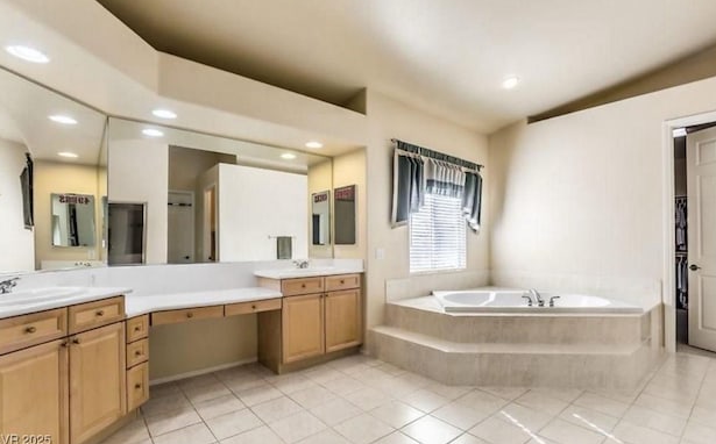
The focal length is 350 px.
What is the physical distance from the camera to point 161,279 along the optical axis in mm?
3013

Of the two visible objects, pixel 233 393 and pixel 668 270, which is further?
pixel 668 270

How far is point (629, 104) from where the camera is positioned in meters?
3.78

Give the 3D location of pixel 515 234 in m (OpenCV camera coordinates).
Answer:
(2.20, 0.17, 4.82)

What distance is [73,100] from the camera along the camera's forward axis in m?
2.50

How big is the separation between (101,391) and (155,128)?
81.1 inches

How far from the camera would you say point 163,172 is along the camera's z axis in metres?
3.09

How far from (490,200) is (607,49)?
2.35m

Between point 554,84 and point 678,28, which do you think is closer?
point 678,28

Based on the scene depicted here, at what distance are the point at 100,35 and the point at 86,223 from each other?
1.38 m

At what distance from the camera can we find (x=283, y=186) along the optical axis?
385 cm

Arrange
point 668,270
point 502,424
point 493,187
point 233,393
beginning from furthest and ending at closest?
point 493,187 → point 668,270 → point 233,393 → point 502,424

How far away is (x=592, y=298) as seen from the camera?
3.70 metres

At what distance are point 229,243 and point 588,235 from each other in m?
4.03

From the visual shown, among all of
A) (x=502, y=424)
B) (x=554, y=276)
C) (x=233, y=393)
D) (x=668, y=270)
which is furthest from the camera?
(x=554, y=276)

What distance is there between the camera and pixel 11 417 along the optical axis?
5.37ft

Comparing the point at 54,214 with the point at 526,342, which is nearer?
the point at 54,214

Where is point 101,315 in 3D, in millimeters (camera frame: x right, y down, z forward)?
(-1543, 564, 2120)

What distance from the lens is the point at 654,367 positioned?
127 inches

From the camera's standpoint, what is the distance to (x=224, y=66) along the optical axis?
10.5ft

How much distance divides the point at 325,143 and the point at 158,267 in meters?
1.95

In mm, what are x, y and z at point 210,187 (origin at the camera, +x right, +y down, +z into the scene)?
(-1408, -329, 3332)

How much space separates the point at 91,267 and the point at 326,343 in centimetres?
207
